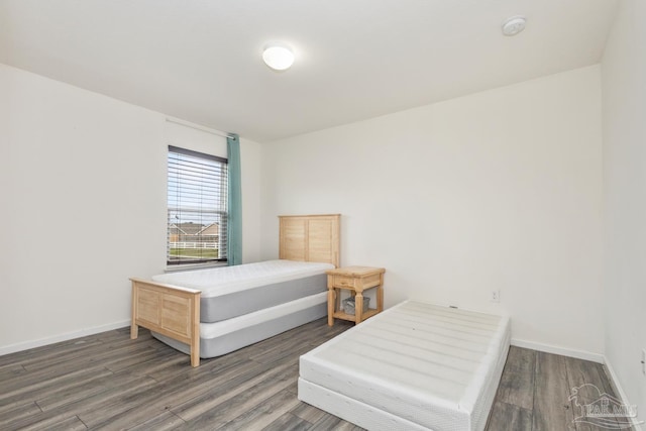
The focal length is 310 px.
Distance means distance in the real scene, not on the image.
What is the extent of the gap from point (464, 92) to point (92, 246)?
399 centimetres

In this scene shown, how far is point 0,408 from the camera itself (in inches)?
72.7

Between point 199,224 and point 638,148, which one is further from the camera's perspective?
point 199,224

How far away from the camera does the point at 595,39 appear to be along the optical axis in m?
2.23

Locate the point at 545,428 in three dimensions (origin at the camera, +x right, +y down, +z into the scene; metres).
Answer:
(1.19, 1.14, 1.68)

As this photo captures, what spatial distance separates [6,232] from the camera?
2.65 m

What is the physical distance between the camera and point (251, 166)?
486 cm

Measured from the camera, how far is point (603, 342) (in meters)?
2.47

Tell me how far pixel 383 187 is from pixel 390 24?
74.0 inches

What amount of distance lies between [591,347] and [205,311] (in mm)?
3114

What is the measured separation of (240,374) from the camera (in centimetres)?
229

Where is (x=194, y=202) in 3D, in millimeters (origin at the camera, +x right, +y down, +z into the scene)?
(-1691, -172, 4129)

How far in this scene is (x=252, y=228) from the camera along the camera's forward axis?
4.81m

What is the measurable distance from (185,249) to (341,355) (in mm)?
2771

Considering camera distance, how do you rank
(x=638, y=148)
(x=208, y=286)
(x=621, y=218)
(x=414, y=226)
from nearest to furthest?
(x=638, y=148) → (x=621, y=218) → (x=208, y=286) → (x=414, y=226)

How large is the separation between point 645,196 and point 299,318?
2.85 metres

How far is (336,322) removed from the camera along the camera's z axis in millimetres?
3541

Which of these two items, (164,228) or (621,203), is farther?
(164,228)

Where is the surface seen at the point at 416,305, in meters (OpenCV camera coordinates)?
(0.96, 0.92, 3.23)

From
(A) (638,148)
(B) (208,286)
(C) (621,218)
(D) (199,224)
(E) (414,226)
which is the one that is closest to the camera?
(A) (638,148)

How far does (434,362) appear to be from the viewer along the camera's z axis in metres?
1.93

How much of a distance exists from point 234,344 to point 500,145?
3.00m
